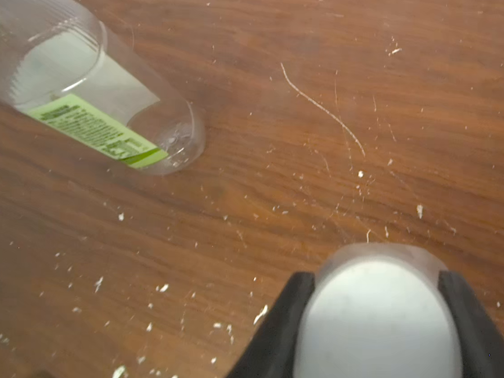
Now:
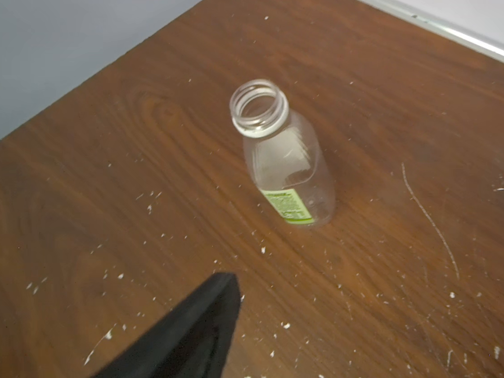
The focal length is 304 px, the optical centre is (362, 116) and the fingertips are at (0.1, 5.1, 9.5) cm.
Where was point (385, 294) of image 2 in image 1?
[283, 203]
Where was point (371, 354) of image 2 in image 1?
[275, 274]
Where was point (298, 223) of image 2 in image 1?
[152, 164]
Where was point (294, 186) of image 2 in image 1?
[72, 89]
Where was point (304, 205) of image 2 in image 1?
[127, 127]
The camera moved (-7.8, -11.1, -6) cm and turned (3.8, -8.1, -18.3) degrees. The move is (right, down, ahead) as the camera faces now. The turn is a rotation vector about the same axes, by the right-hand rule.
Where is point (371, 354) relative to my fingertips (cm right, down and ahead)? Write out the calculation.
Same point in image 1: (275, 274)
Lens distortion: small
With the camera's turn undone = (275, 274) rotated by (-3.8, 8.1, 18.3) degrees = (270, 264)
Parallax in x = 270 - 371 = -101 px
Pixels from centre = 270 - 362 = -92 px
Depth = (focal length × move right - pixels from centre × move ahead) / parallax = (304 × (-7.8) - (-92) × (-6)) / (-101) = (-2371.2 - 552) / (-101) = -2923.2 / (-101) = 28.9 cm
Right of the camera ≈ 0.8 cm
Down from the camera ≈ 21.2 cm
Offset = (right, down, depth) - fingertips = (0.8, 21.2, 28.9) - (0.1, 5.1, 9.5) = (0.7, 16.1, 19.4) cm
Would the fingertips close on that exact spot? no
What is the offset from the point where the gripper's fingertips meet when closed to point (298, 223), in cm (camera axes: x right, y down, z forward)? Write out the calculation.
Same point in image 1: (152, 164)
Lens distortion: small
With the camera's turn undone = (152, 164) rotated by (-3.8, 8.1, 18.3) degrees = (202, 123)
Parallax in y = 123 - 223 = -100 px
Pixels from centre = 123 - 116 = 7 px
Depth = (focal length × move down - pixels from centre × move ahead) / parallax = (304 × (-11.1) - 7 × (-6)) / (-100) = (-3374.4 - (-42)) / (-100) = -3332.4 / (-100) = 33.3 cm
Right of the camera ≈ -7.1 cm
Down from the camera ≈ 11.0 cm
Offset = (right, down, depth) - fingertips = (-7.1, 11.0, 33.3) - (0.1, 5.1, 9.5) = (-7.2, 5.9, 23.8) cm
Would the fingertips close on that exact spot? no
